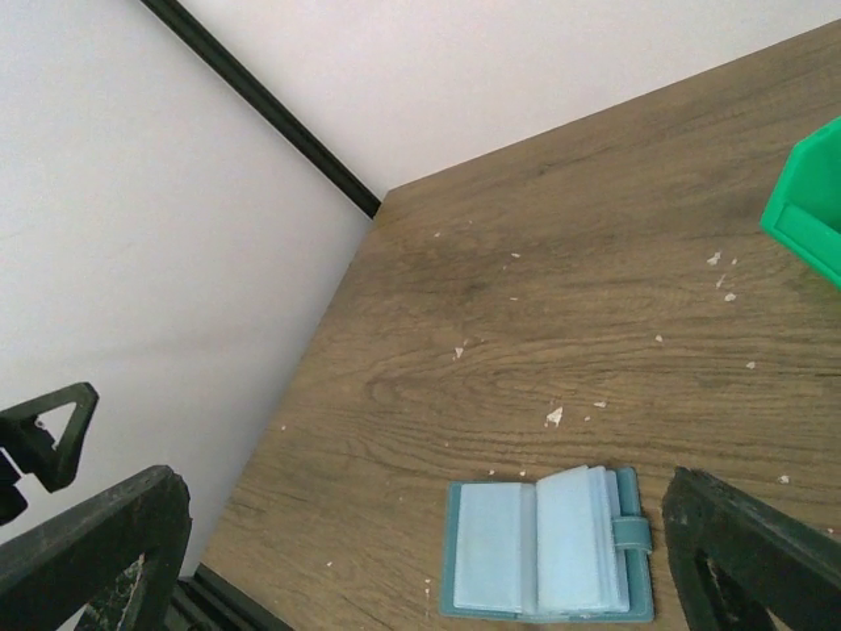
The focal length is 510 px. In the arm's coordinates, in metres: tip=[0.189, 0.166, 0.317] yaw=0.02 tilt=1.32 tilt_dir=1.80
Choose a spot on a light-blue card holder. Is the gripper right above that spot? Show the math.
Light-blue card holder: pixel (632, 533)
Where the gripper would land: below the image
Gap right in the image ≈ -0.054 m
Gap up in the image ≈ 0.106 m
Image right, in the arm's axes = (cos(yaw), sin(yaw)) = (cos(0.02), sin(0.02)) = (1.000, 0.020)
Image up, in the arm's axes = (-sin(yaw), cos(yaw)) = (-0.020, 1.000)
Move = gap right × image right + gap up × image up = -0.054 × (1.000, 0.020) + 0.106 × (-0.020, 1.000) = (-0.056, 0.105) m
Goal = tip + move = (0.189, 0.166) + (-0.056, 0.105) = (0.133, 0.271) m
Length of the move = √((-0.056)² + 0.105²) = 0.119 m
Lined up (within 0.02 m)? 0.119 ≥ 0.02, so no
